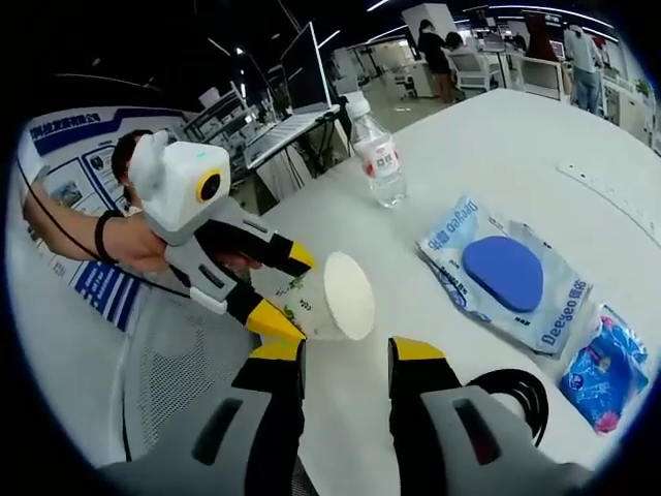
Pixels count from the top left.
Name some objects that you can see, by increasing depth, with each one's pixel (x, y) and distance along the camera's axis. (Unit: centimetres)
- clear plastic water bottle: [371, 141], 27.3 cm
- laptop: [306, 83], 48.9 cm

